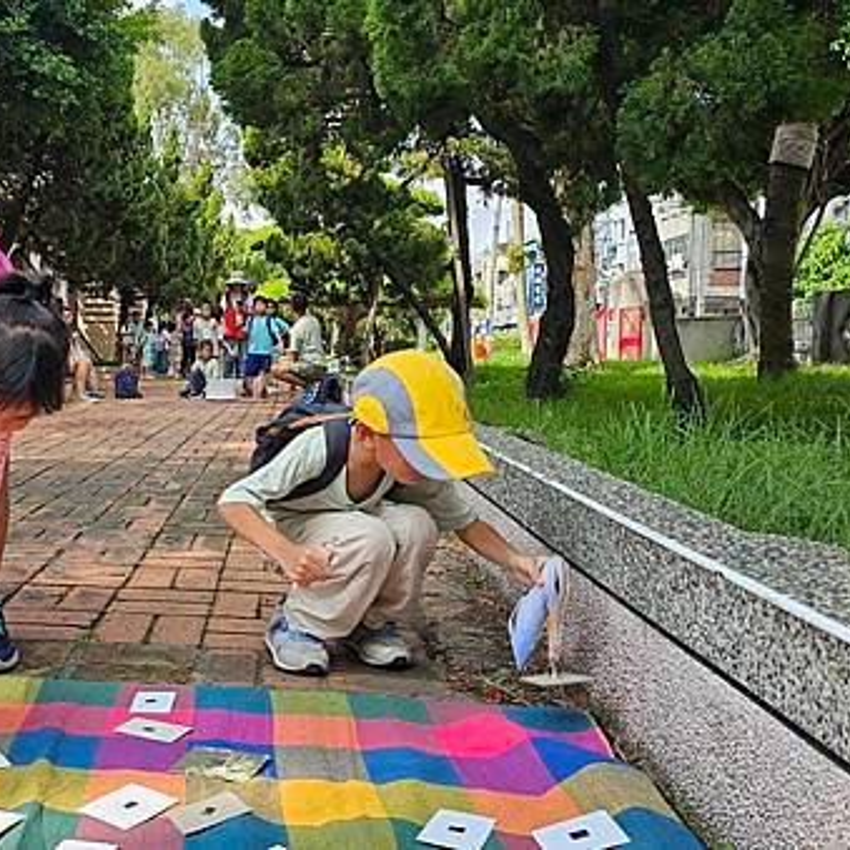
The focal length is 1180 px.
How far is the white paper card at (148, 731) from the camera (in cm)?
249.0
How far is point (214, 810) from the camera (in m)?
2.090
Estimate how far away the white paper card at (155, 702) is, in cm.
266.3
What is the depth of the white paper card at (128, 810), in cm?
211.9
